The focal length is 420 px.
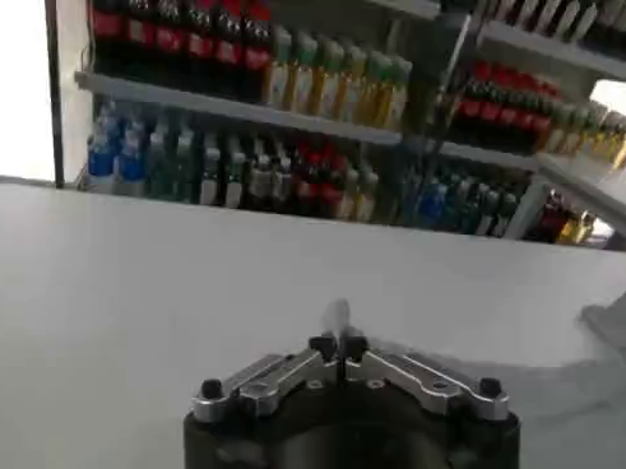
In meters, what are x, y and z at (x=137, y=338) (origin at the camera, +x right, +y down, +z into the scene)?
(-0.119, 0.070, 0.283)

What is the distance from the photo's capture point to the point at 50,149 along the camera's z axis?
1.654m

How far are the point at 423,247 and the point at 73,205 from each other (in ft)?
1.250

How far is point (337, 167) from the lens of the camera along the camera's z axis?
50.67 inches

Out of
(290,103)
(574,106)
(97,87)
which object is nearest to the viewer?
(97,87)

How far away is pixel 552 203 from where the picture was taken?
161.6 centimetres

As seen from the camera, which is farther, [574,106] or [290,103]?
[574,106]

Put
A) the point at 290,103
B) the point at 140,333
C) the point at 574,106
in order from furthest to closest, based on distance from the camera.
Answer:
1. the point at 574,106
2. the point at 290,103
3. the point at 140,333

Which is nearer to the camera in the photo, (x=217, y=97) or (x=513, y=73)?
(x=217, y=97)

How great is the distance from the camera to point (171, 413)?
24.2 cm

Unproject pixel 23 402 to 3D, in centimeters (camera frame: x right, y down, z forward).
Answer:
(-15.8, 9.1, 22.6)

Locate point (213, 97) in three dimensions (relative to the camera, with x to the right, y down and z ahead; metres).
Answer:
(-0.257, -0.354, 1.089)

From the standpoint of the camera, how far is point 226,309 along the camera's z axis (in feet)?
1.081

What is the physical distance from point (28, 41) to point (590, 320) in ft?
5.949

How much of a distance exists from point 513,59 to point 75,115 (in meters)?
1.508

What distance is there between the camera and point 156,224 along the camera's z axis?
16.06 inches

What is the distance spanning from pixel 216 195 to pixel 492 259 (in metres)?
0.884

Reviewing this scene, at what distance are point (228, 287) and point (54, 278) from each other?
0.428 ft

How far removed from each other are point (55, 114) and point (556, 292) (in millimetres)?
1059

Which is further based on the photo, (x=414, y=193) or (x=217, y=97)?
(x=414, y=193)

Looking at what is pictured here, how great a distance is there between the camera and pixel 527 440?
287 mm

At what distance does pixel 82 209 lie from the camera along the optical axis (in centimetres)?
39.8

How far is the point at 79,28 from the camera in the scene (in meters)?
1.003
